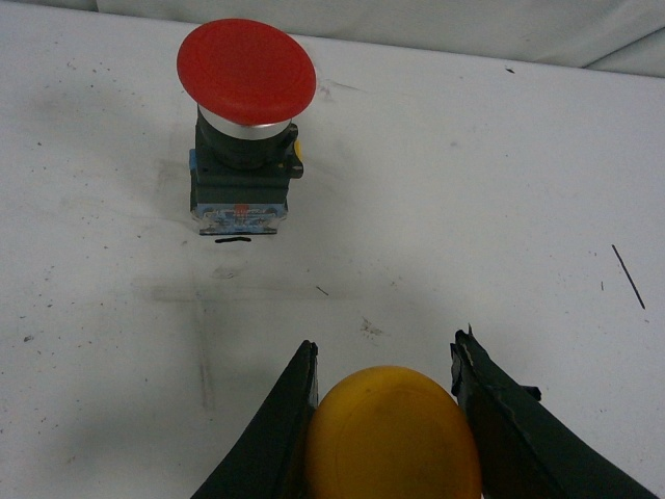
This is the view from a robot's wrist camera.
What's the range from the camera to the surface at column 268, row 139?
Answer:
123 mm
What's the range from the camera to the red button seen at column 246, row 73?
Answer:
112 mm
What's the range from the camera to the yellow button seen at column 393, row 430?
Answer:
77 mm
What's the range from the camera to the small label seen at column 238, row 216?
Answer:
158 mm
What's the range from the camera to the surface at column 213, row 133?
Answer:
121 mm
What's the range from the camera to the surface at column 610, row 280?
Answer:
217 mm
